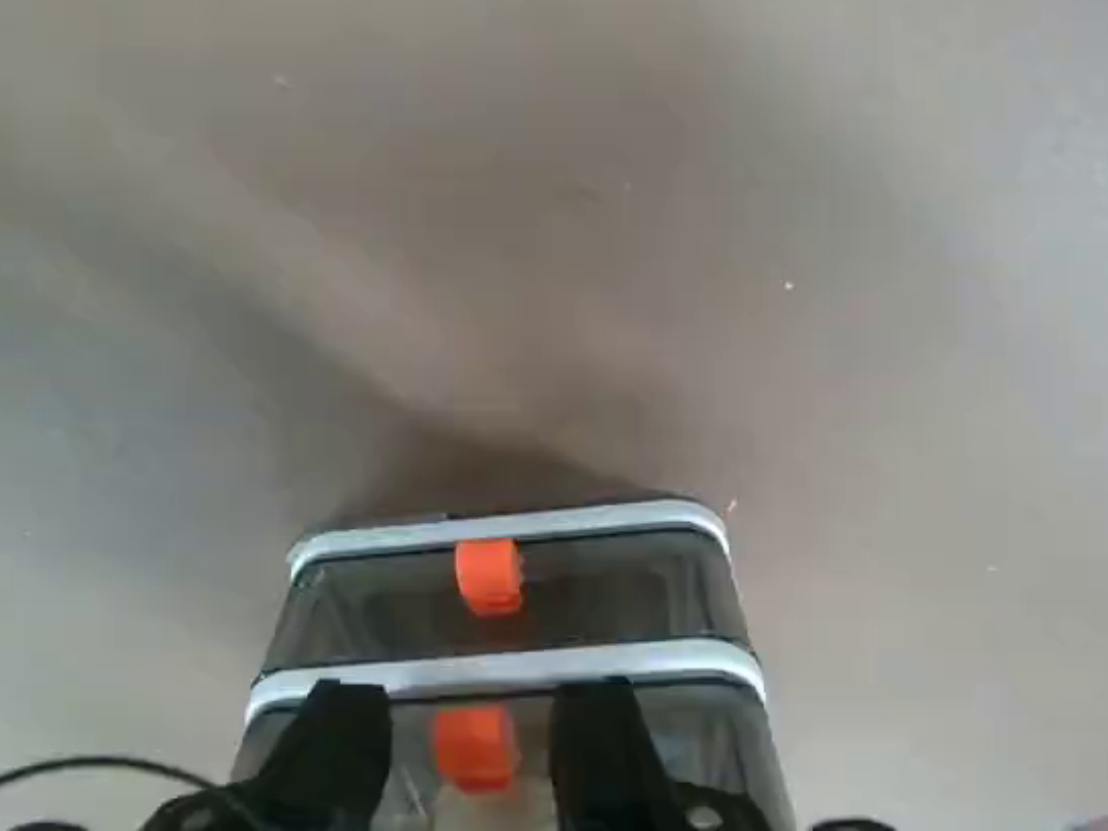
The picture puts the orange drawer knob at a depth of 16.1 centimeters.
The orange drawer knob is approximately 1.7 centimeters in width.
